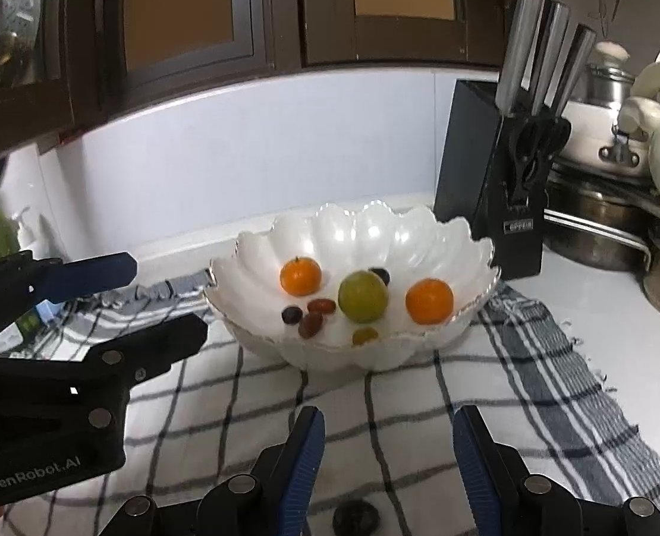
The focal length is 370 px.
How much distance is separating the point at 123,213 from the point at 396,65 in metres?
0.451

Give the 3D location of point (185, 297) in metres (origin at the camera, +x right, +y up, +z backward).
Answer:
(-0.191, -0.033, -0.454)

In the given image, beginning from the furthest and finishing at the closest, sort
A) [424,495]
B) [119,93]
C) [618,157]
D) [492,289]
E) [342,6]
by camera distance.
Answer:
1. [119,93]
2. [342,6]
3. [618,157]
4. [492,289]
5. [424,495]

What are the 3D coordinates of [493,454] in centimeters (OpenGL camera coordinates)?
(4.1, -4.8, -7.9)

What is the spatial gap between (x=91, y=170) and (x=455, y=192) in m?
0.492

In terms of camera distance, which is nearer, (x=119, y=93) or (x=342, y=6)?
(x=342, y=6)

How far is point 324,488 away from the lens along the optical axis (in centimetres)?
20.3

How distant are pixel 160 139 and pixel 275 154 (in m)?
0.161

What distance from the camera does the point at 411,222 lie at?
436 mm

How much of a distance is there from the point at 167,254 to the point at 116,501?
353mm

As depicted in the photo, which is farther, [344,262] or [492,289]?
[344,262]

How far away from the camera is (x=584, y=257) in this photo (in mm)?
402

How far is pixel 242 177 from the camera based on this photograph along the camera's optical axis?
18.95 inches

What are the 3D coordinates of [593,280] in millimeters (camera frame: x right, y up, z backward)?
(328, -7, -375)

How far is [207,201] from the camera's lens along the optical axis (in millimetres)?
486

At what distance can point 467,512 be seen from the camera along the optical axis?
0.170m

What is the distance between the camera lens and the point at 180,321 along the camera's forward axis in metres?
0.134

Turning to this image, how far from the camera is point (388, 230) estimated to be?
0.448 meters

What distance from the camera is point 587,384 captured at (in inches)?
9.18

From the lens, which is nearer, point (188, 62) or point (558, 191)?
point (558, 191)

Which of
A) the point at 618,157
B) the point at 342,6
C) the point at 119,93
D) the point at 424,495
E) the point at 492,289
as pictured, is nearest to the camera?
the point at 424,495

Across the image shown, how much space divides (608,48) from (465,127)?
10.30 inches

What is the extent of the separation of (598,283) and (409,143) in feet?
1.048
